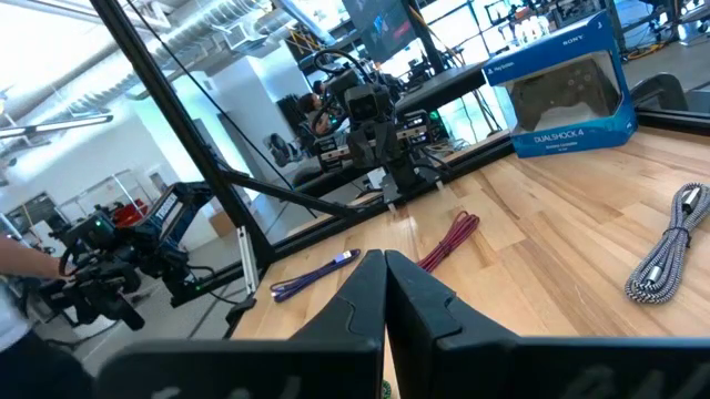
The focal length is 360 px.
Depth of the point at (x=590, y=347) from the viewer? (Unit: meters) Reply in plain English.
Roughly 0.035 m.

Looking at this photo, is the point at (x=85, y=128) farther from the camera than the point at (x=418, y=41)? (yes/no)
yes

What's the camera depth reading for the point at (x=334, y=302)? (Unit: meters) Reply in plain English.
0.072 m.

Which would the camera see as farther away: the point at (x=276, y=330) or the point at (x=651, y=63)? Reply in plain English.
The point at (x=651, y=63), by depth.

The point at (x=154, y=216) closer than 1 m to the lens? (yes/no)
yes

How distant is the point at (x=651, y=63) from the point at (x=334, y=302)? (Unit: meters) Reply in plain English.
About 4.097 m.

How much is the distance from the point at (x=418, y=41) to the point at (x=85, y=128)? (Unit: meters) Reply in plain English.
I get 4.514 m.

